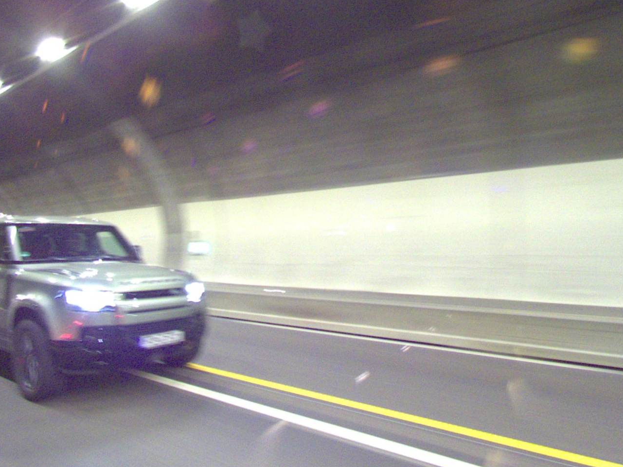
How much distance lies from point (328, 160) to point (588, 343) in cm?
919

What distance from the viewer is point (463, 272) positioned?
1233cm

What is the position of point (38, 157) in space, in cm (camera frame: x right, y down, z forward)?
(-1293, -350, 2201)

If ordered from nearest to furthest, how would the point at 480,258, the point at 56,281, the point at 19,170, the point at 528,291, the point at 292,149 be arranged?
the point at 56,281 < the point at 528,291 < the point at 480,258 < the point at 292,149 < the point at 19,170

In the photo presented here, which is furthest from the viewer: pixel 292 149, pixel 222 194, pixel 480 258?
pixel 222 194

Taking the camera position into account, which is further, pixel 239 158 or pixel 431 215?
pixel 239 158

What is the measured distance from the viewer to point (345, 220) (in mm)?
14436

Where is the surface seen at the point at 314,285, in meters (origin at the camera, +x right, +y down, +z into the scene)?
(0.08, 1.54, 14.87)

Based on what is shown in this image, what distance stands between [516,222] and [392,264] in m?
3.27

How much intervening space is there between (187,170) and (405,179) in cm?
835

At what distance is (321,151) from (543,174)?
18.6 feet

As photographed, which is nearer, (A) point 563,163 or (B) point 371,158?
(A) point 563,163

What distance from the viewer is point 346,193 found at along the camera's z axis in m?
14.2

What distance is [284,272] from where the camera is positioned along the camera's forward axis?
1569 cm

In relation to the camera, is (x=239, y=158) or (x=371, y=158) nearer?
(x=371, y=158)

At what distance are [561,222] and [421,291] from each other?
3.54 m

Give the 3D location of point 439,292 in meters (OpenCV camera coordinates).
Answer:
(3.20, 1.45, 12.51)

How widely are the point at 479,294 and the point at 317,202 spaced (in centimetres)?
536

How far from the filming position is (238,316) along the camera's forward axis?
30.9 feet

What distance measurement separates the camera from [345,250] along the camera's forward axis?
14.5 m

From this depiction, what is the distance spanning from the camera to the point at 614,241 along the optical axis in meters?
10.6

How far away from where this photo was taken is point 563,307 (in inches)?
427

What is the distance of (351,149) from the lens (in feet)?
44.3
